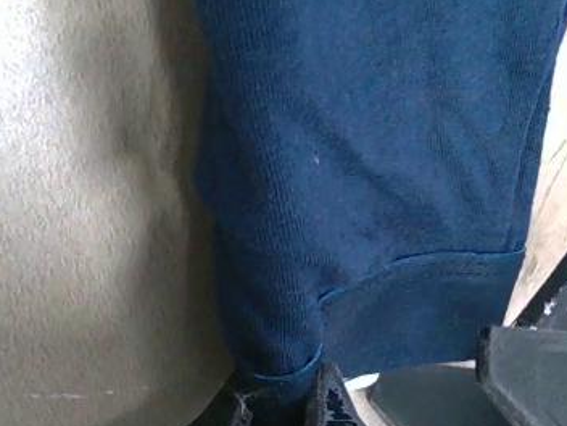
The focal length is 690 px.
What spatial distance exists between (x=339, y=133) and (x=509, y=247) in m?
0.066

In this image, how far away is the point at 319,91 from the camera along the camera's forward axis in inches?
4.42

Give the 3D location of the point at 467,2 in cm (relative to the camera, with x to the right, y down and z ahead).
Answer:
(3.5, -4.0, 13.2)

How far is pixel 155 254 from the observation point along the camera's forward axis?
0.386 ft

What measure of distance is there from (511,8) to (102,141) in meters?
0.087

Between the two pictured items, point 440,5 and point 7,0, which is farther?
point 440,5

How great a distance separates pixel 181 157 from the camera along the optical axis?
4.49 inches

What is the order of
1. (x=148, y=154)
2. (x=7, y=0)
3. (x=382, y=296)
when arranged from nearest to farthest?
(x=7, y=0), (x=148, y=154), (x=382, y=296)

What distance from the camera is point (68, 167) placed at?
9.9 centimetres

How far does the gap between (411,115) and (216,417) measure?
2.57 inches

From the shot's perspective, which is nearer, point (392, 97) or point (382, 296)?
point (392, 97)

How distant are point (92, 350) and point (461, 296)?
0.086 meters

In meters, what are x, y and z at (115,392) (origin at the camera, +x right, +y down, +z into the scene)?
(-0.030, 0.032, 0.122)

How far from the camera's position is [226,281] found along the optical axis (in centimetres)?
12.4

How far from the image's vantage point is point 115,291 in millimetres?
114

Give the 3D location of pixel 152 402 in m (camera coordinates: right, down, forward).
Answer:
(-0.025, 0.036, 0.130)

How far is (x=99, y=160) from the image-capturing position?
10.3cm

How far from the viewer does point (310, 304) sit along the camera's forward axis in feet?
0.406

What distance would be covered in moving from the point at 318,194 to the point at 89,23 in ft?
0.149

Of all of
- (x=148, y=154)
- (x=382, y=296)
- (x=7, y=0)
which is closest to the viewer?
(x=7, y=0)

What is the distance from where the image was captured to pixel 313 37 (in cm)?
10.7
